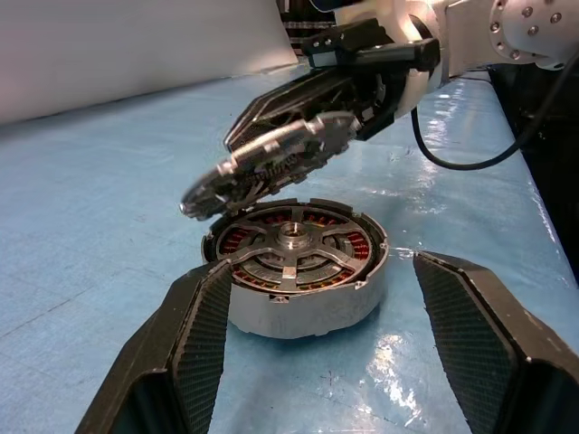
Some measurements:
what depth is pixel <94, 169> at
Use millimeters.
357 mm

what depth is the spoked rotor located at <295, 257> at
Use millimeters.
162 mm

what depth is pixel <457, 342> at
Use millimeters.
82 mm

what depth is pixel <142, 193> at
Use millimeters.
306 mm

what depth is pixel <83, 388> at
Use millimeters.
143 mm

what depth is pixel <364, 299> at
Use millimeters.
154 mm

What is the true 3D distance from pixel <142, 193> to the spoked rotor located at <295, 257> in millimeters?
198 mm

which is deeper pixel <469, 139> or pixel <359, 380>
Pixel <469, 139>

